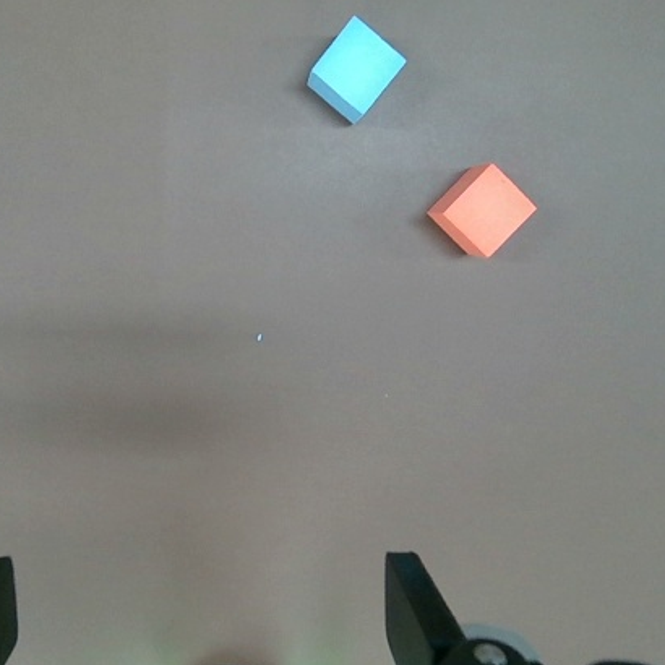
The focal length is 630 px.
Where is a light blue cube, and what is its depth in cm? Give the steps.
Location: (359, 65)
Edge pixels: (328, 49), (381, 91)
Apparent size = sqrt((381 - 328)**2 + (91 - 49)**2) = 68 px
Actual size ~ 5.9 cm
Distance from the camera = focal length * actual size / apparent size = 630 * 5.9 / 68 = 54.7 cm
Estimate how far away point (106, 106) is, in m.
0.61
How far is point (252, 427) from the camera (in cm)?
67.0
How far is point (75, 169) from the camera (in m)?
0.63
